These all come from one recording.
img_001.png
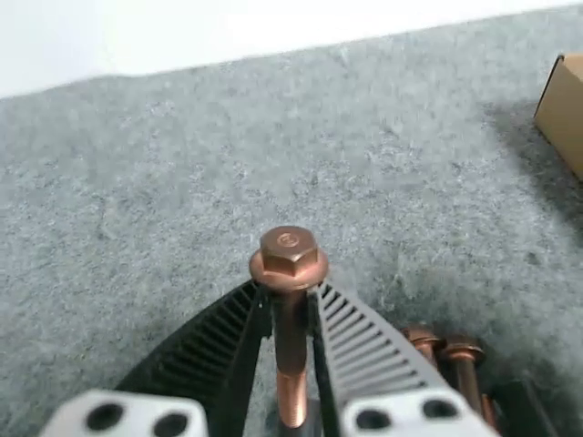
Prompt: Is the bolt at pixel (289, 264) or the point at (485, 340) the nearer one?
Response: bolt at pixel (289, 264)

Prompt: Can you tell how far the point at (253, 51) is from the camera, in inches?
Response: 16.2

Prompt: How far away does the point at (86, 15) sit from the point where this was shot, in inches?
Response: 14.4

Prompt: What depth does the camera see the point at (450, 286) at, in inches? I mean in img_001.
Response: 8.4

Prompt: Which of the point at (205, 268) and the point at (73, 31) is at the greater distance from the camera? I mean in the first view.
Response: point at (73, 31)

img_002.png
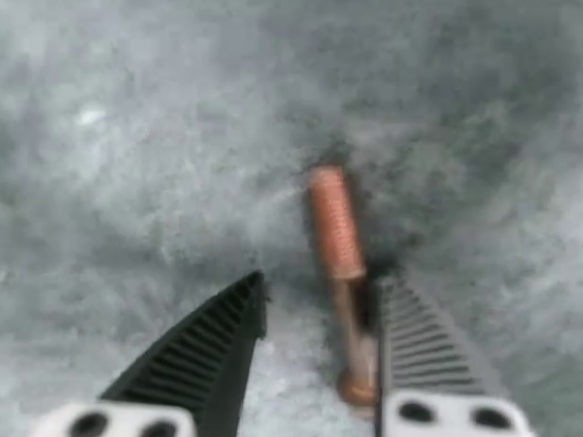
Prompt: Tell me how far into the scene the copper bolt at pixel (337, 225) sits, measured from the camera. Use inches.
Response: 4.3

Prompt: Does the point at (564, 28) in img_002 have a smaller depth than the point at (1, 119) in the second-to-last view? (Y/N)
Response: Y.

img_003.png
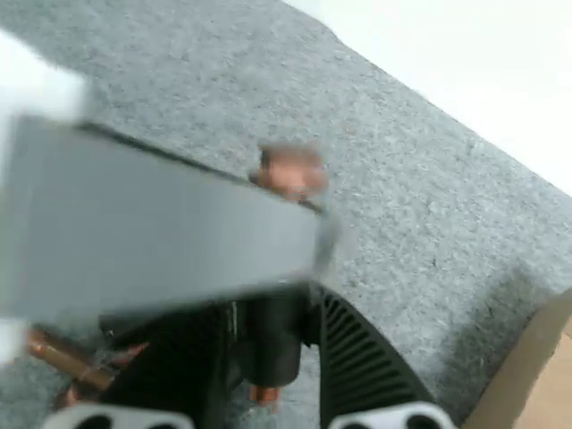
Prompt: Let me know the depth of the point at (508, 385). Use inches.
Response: 7.7

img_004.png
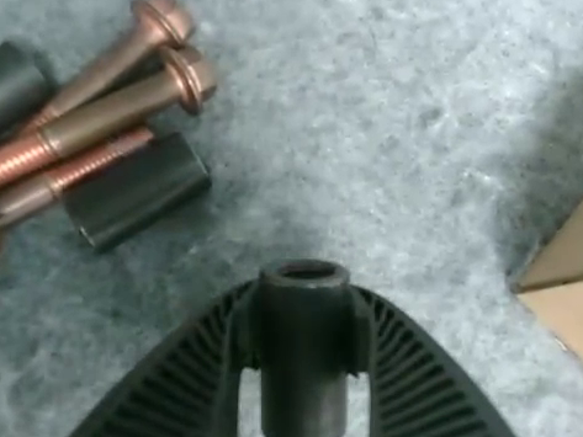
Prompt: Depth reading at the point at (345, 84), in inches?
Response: 6.7

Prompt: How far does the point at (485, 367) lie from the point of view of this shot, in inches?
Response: 6.1

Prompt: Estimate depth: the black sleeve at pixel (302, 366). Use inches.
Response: 4.4

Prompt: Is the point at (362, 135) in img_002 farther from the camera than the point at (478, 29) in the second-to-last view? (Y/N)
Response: N.

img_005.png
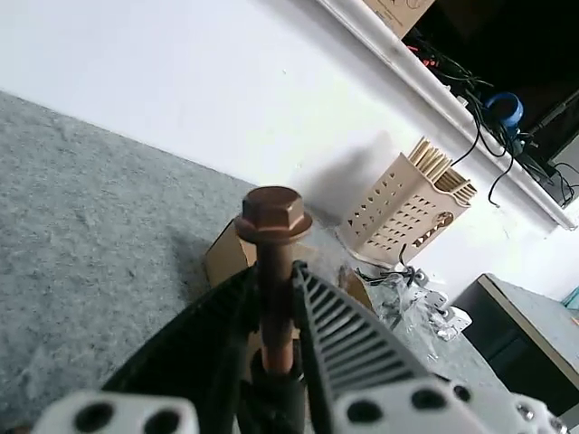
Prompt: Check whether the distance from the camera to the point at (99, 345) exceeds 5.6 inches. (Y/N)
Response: Y.

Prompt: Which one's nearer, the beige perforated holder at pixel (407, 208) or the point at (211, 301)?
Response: point at (211, 301)

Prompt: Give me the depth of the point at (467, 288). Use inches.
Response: 41.7

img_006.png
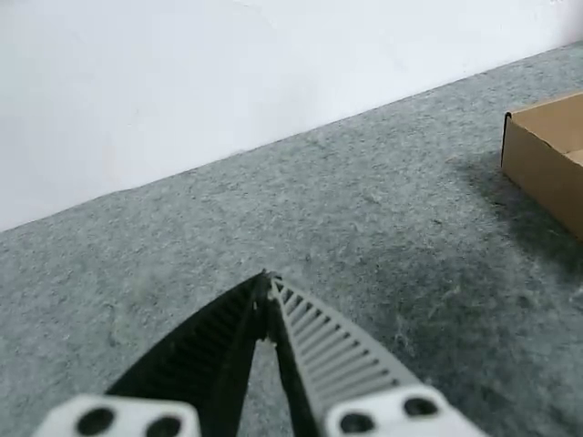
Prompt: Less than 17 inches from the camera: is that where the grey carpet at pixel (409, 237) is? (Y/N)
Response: Y.

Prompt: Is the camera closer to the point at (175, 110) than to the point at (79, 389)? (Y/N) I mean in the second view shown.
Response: Y.

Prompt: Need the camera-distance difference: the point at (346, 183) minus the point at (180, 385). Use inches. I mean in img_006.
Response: 10.8

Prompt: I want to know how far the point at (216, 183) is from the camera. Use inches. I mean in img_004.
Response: 6.1

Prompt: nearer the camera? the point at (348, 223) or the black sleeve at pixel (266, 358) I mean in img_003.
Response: black sleeve at pixel (266, 358)

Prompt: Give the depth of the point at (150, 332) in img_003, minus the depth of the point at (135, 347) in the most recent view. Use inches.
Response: -3.2

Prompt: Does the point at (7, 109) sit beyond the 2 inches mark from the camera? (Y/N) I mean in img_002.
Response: Y.

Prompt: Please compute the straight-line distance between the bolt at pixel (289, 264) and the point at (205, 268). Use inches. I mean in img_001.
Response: 5.8

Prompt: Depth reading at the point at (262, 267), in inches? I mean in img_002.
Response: 4.6

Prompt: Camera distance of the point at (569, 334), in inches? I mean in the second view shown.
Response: 4.7

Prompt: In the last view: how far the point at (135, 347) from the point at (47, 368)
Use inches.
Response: 2.4

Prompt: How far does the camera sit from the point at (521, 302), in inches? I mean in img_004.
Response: 6.3

